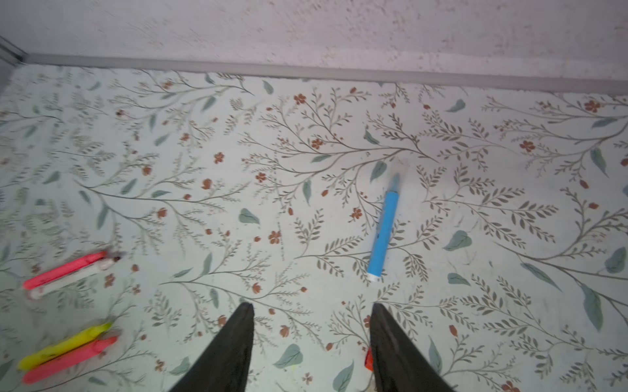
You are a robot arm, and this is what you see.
1. Teleop check — nudging the hand 0.09 metres forward, would it still be short of the blue pen at pixel [384, 233]? Write 1 for yes and 0 for no.
1
2. Is the gripper more to the left than the blue pen at pixel [384, 233] is? Write 1 for yes and 0 for no.
1
